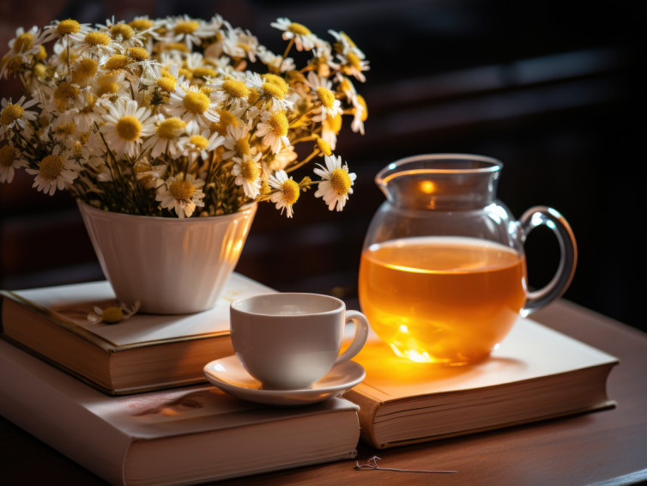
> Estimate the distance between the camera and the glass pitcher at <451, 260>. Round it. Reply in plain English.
1.05 meters from the camera.
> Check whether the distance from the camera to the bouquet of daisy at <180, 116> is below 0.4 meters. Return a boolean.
False
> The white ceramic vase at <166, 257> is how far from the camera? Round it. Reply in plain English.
Somewhere near 1.02 meters.
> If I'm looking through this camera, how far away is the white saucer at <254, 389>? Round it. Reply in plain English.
Depth: 0.94 meters.
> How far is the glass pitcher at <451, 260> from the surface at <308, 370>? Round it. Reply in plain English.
I get 0.18 meters.
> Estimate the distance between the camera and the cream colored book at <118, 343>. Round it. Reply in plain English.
It's about 0.98 meters away.
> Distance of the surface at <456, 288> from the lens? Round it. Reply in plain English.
Close to 1.02 meters.
